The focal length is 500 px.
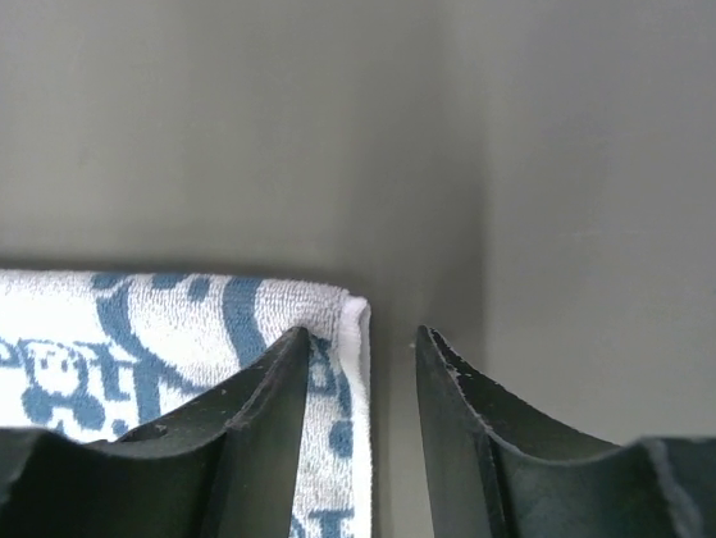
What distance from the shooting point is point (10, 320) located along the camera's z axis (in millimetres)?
161

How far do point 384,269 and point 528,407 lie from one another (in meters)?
0.069

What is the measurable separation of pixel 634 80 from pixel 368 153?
71mm

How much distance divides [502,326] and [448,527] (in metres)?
0.069

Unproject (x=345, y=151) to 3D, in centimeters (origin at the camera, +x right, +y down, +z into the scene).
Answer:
(-0.4, -3.3, 14.3)

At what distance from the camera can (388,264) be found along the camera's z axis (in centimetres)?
14.8

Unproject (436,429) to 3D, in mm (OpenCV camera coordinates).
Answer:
(16, 33, 102)

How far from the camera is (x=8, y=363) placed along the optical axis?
0.166 meters

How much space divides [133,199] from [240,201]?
0.037 metres

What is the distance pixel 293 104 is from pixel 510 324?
8.9cm

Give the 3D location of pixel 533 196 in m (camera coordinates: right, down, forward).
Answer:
(0.048, -0.020, 0.135)

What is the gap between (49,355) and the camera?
0.162 metres

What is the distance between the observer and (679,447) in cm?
3.3

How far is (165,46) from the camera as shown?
0.149 m

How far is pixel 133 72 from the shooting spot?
15.2cm

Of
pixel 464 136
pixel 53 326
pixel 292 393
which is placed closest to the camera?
pixel 292 393

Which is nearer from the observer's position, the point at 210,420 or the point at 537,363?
the point at 210,420

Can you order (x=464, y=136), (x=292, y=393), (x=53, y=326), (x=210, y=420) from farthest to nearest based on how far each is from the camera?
1. (x=53, y=326)
2. (x=464, y=136)
3. (x=292, y=393)
4. (x=210, y=420)

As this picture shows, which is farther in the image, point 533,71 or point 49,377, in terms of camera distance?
point 49,377

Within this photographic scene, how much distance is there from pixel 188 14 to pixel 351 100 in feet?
0.177

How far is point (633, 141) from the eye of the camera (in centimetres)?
12.7

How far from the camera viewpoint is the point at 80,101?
158 mm

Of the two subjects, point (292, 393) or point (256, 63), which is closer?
point (292, 393)
